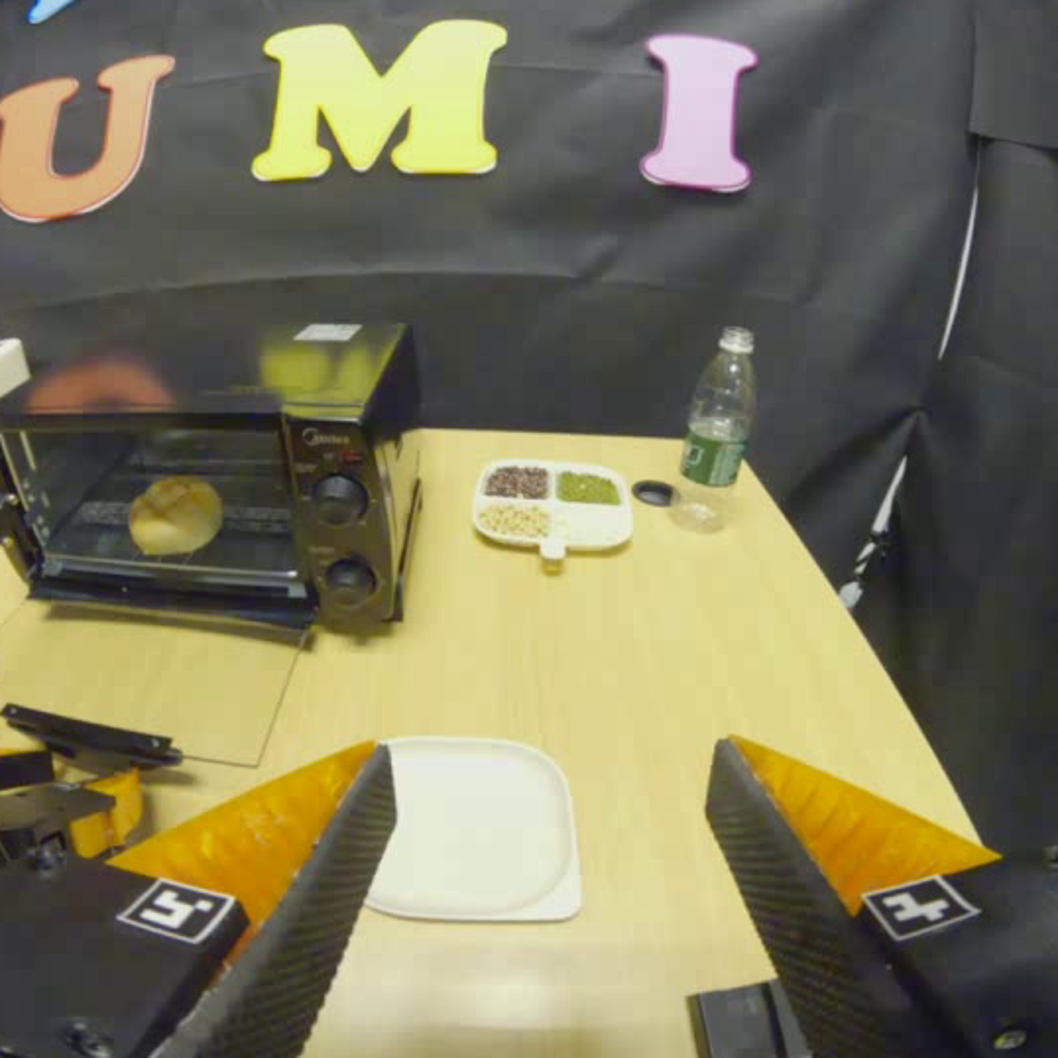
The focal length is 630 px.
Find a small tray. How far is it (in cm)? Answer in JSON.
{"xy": [587, 524], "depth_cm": 59.6}
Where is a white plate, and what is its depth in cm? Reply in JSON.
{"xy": [482, 864], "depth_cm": 29.8}
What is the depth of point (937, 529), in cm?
86.8
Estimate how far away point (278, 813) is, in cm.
10.6
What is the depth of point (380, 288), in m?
0.832
